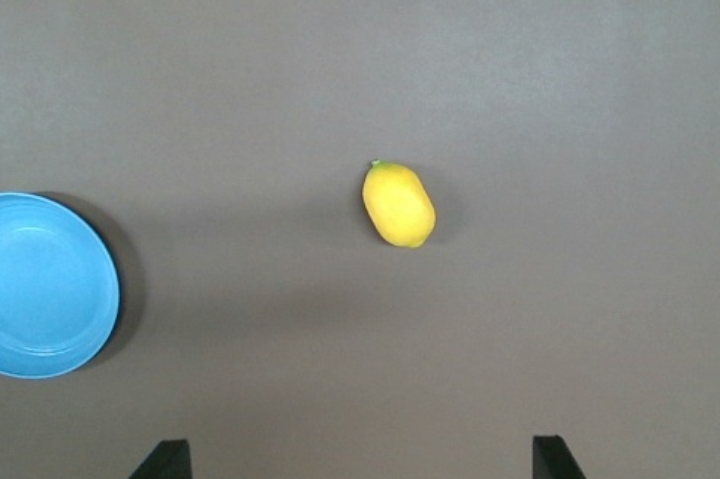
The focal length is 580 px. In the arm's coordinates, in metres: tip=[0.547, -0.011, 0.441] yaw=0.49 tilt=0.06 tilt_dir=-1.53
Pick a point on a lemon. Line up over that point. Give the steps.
Lemon: at (400, 208)
Spot straight below the gripper: (396, 226)
Error right in the picture ~ 0.004 m
Error up in the picture ~ 0.017 m
Picture right, in the arm's axes = (cos(yaw), sin(yaw)) = (cos(0.49), sin(0.49)) = (0.882, 0.471)
Picture up, in the arm's axes = (-sin(yaw), cos(yaw)) = (-0.471, 0.882)
Move = error right * picture right + error up * picture up = 0.004 * (0.882, 0.471) + 0.017 * (-0.471, 0.882) = (-0.004, 0.017) m
New position = tip + move = (0.547, -0.011) + (-0.004, 0.017) = (0.543, 0.006) m
Length of the move = sqrt((-0.004)**2 + 0.017**2) = 0.017 m
Lined up to begin with (within 0.02 m)? 0.017 < 0.02, so yes
